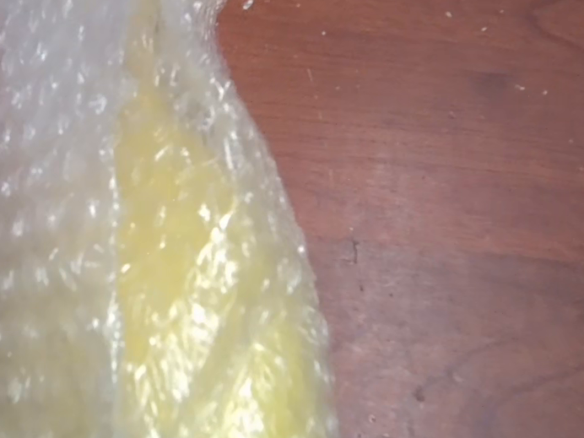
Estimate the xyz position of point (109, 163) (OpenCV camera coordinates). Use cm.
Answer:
(-3.3, -0.9, 9.9)

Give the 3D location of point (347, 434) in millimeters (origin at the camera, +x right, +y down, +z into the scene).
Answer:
(14, 63, 194)

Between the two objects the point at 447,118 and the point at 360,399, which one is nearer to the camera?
the point at 360,399

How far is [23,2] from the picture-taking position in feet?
0.35

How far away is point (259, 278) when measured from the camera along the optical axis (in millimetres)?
114

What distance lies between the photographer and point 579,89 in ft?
0.81

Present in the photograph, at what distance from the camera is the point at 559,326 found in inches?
8.78

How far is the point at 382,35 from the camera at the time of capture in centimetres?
23.2

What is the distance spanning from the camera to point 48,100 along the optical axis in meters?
0.10

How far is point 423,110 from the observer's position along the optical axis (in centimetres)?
22.9

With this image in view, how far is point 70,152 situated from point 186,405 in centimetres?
4.7

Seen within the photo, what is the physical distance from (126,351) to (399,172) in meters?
0.14

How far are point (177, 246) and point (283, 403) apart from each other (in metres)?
0.03

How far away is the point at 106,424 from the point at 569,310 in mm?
182

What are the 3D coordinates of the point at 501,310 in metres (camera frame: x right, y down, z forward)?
(0.065, 0.028, 0.219)

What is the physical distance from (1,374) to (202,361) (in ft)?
0.12

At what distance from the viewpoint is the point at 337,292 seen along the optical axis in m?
0.20

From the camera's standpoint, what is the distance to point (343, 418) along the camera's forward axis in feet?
0.64

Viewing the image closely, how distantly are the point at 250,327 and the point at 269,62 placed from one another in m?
0.13
